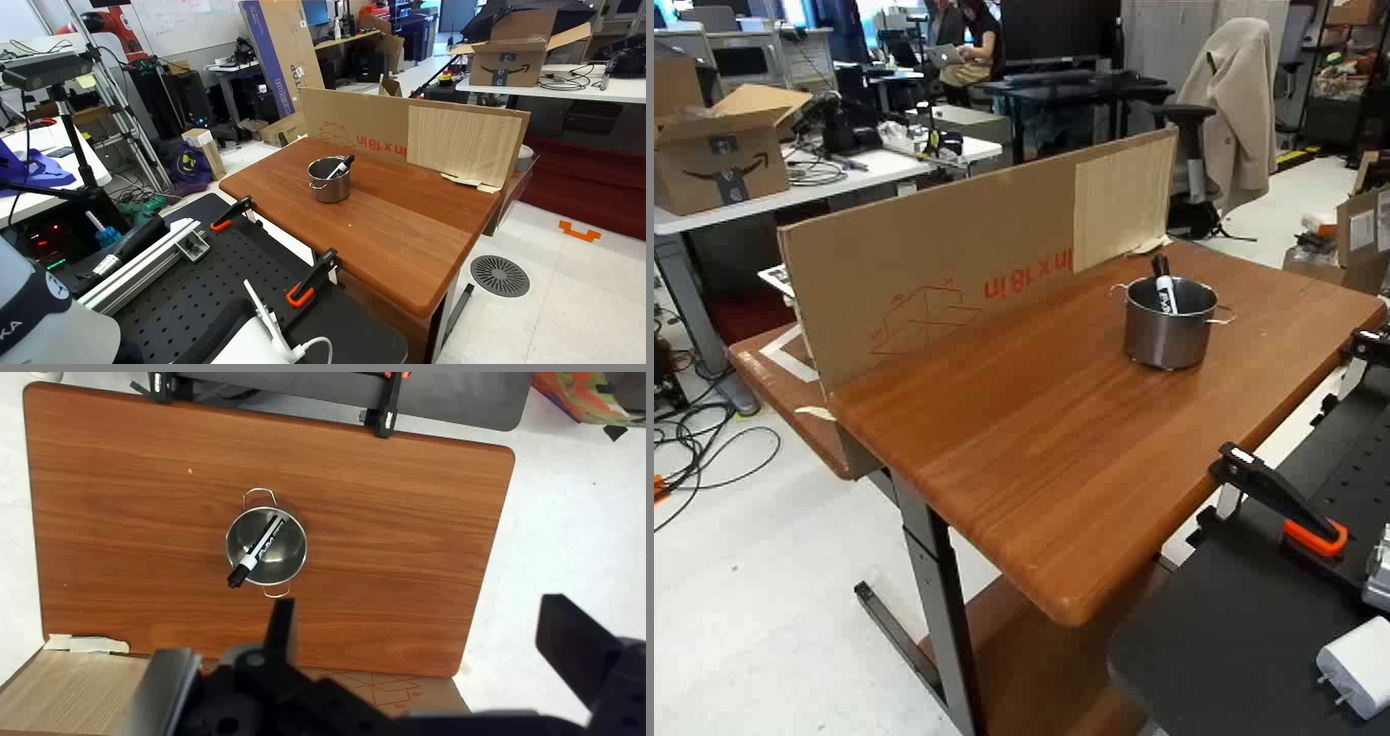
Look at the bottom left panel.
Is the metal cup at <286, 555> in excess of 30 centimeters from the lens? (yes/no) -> Yes.
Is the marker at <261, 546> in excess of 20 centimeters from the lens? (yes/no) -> Yes.
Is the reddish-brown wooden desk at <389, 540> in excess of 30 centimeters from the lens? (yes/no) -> Yes.
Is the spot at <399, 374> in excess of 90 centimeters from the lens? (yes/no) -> No.
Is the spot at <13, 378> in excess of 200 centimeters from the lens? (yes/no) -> No.
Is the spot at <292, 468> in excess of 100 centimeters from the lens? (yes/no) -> No.
